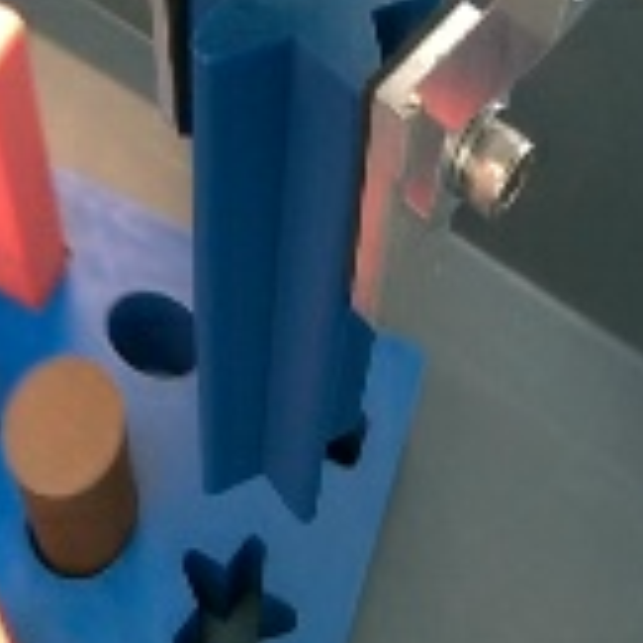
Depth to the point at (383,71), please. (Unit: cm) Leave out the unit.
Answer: 11.0
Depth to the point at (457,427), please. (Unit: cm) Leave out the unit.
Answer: 38.6
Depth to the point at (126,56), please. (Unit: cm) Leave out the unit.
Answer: 47.1
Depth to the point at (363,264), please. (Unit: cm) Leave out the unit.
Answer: 12.3
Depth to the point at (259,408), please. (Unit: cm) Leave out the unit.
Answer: 16.6
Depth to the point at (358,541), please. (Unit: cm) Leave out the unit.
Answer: 30.1
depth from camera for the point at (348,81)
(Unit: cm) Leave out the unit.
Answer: 11.0
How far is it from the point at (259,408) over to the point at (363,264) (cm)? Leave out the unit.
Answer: 5.2
